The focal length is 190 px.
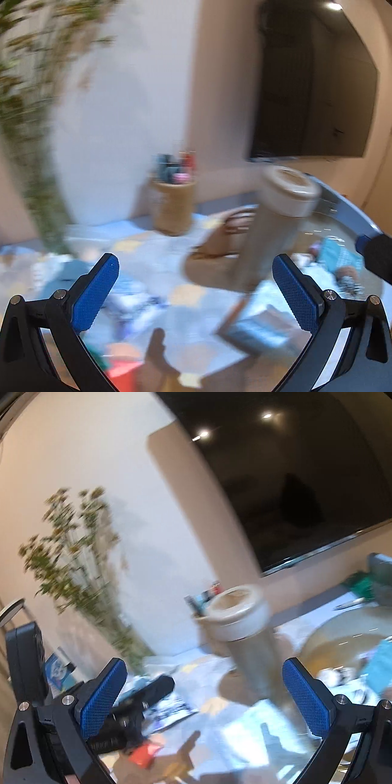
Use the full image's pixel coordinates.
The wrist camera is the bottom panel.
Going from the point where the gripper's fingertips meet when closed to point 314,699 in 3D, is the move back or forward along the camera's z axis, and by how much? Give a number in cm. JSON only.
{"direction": "back", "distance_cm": 6.8}

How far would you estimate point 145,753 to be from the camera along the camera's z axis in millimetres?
234

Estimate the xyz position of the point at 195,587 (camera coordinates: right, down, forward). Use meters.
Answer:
(0.000, -0.002, 0.462)

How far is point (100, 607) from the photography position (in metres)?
0.411

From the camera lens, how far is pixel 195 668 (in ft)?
1.377

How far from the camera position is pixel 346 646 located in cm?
23.3

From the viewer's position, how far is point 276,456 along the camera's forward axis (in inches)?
9.76

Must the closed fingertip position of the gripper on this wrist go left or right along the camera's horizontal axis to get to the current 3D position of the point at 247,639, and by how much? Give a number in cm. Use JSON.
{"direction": "right", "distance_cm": 4.9}

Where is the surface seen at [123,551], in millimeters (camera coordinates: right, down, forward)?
(-182, -94, 436)

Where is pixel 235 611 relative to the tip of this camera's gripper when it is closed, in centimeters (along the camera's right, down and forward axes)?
(3.4, -2.4, 6.0)

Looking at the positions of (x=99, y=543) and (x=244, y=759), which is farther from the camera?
(x=99, y=543)

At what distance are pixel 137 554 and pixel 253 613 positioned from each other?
34.6cm

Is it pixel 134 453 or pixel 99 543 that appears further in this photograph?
pixel 99 543

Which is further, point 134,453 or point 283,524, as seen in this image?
point 134,453

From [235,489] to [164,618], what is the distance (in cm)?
36.7

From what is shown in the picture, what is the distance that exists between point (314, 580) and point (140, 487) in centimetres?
50.2

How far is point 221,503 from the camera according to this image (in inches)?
15.16

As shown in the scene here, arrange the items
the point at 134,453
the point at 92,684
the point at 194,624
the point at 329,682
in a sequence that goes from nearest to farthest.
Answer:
1. the point at 92,684
2. the point at 329,682
3. the point at 134,453
4. the point at 194,624

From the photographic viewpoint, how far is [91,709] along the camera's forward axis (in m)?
0.058

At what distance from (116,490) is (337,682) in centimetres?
58.4

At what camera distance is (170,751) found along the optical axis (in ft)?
0.765

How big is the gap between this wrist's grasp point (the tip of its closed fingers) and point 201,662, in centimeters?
33.0

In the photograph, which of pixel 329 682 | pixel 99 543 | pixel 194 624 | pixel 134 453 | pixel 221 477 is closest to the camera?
pixel 329 682

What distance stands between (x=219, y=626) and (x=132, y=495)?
370 mm

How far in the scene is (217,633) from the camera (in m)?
0.197

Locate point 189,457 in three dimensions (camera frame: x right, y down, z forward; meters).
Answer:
(-0.018, -0.301, 0.346)

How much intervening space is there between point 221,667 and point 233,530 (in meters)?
0.311
